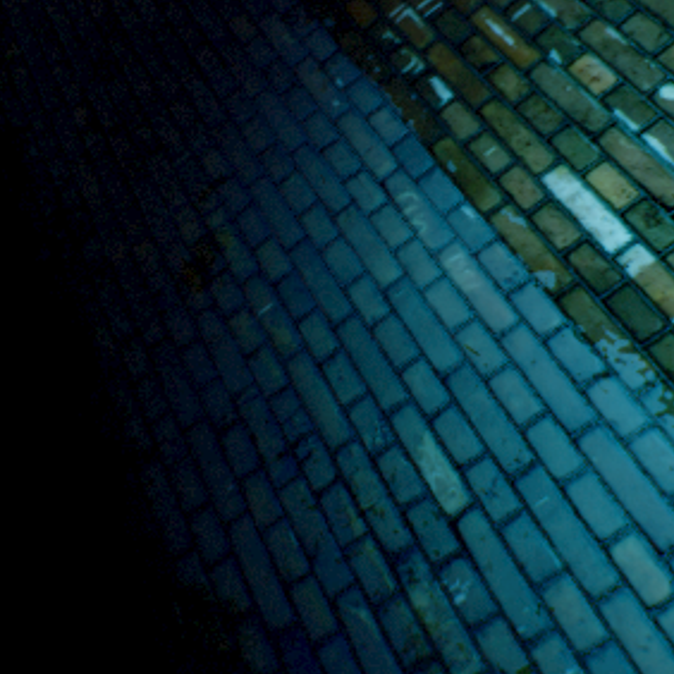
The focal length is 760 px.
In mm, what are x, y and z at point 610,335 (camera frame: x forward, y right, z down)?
(2027, 688, -21)

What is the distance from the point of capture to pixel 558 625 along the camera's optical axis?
192cm

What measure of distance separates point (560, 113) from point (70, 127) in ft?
6.28

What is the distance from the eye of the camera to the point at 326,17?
2.65 m

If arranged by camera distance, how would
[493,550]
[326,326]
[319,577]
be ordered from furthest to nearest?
[326,326], [319,577], [493,550]

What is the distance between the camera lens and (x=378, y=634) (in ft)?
6.72

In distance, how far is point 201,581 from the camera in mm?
2242

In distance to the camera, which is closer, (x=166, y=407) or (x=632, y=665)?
(x=632, y=665)

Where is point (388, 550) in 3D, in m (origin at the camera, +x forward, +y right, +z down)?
(2.09, 0.12, 0.52)

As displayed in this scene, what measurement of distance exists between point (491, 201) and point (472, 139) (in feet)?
0.73

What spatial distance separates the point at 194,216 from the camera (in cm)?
261

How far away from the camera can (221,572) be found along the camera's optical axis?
2230 millimetres

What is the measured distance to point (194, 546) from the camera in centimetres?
228

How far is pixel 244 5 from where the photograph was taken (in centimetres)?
282

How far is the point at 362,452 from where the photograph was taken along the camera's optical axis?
218cm

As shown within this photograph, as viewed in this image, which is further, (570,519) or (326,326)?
(326,326)

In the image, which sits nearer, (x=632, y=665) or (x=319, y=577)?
(x=632, y=665)

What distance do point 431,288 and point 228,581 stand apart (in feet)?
3.23

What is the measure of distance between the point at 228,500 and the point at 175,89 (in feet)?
5.08

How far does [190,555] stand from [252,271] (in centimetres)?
86

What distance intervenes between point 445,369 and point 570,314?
36cm

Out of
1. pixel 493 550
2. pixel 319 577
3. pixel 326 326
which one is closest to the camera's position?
pixel 493 550

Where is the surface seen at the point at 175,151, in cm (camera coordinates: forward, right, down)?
(273, -61, -70)
